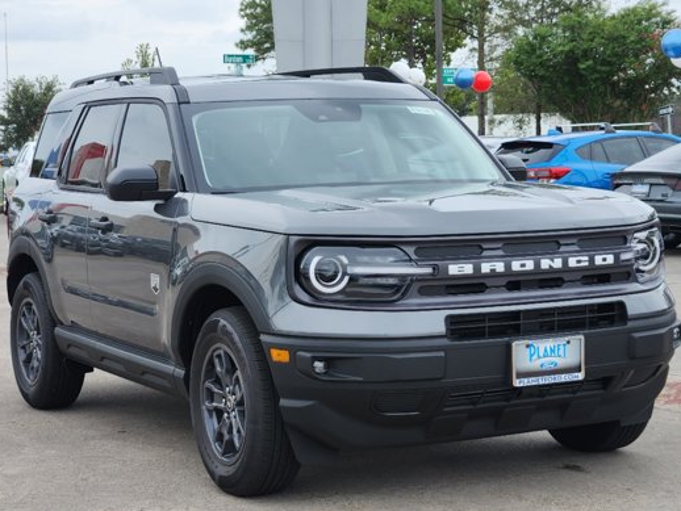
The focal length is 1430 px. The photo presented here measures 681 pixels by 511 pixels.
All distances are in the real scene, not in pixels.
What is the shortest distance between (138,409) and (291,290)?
116 inches

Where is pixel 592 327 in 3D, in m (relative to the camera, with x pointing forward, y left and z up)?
(5.64, -0.99, -0.28)

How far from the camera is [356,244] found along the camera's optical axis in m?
5.38

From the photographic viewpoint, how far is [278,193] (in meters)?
6.17

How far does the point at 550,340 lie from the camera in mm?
5467

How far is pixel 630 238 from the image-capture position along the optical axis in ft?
19.2

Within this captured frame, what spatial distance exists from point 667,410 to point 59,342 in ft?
10.7

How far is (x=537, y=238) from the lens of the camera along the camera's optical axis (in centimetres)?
555

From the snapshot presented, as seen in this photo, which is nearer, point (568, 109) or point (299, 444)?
point (299, 444)

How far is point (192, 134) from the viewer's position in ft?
21.7

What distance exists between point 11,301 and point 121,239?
206 cm

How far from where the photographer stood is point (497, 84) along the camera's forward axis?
70.7 metres

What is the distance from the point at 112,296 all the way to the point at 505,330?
7.61 ft

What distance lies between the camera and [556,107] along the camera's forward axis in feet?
180

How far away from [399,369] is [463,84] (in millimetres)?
34686

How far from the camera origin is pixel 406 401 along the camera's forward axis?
532 centimetres

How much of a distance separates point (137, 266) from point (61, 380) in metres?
1.56

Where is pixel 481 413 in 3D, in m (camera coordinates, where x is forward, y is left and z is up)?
(5.46, -0.54, -0.60)

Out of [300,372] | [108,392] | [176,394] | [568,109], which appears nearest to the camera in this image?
[300,372]

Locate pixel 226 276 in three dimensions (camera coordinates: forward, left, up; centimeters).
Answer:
(574, 46, -8)

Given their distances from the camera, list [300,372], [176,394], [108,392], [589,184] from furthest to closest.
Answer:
[589,184], [108,392], [176,394], [300,372]

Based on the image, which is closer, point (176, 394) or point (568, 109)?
point (176, 394)

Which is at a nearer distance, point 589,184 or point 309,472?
point 309,472
